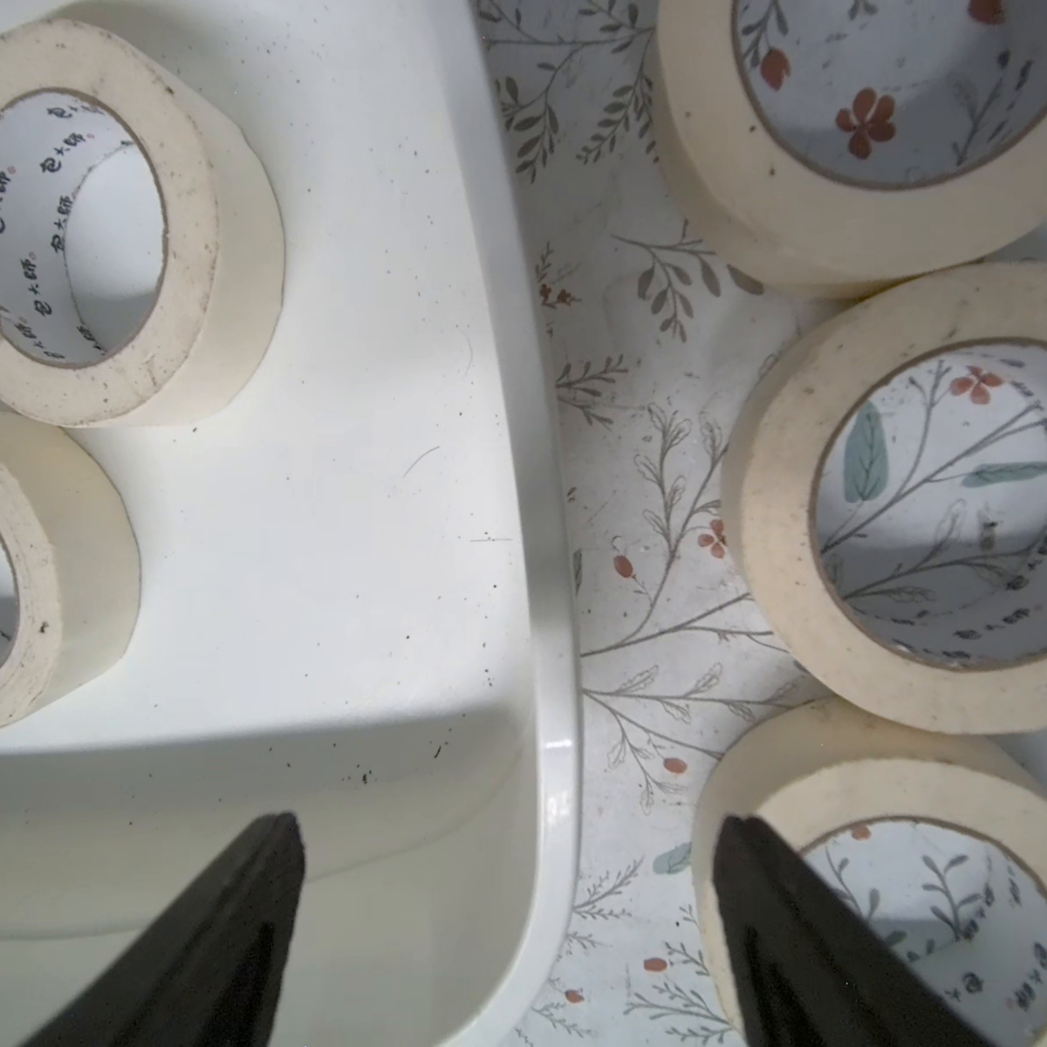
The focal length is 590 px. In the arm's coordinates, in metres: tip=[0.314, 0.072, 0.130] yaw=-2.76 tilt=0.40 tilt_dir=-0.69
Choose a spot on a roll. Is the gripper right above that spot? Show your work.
Roll: pixel (99, 223)
Where the gripper would land: (548, 751)
Gap right in the picture ~ -0.192 m
Gap up in the picture ~ 0.139 m
Picture right, in the arm's axes = (cos(yaw), sin(yaw)) = (cos(-2.76), sin(-2.76)) = (-0.928, -0.372)
Picture up, in the arm's axes = (-sin(yaw), cos(yaw)) = (0.372, -0.928)
Move = gap right * picture right + gap up * picture up = -0.192 * (-0.928, -0.372) + 0.139 * (0.372, -0.928) = (0.230, -0.058) m
New position = tip + move = (0.314, 0.072) + (0.230, -0.058) = (0.544, 0.014) m
Length of the move = sqrt(0.230**2 + (-0.058)**2) = 0.237 m
Lined up (within 0.02 m)? 0.237 >= 0.02, so no
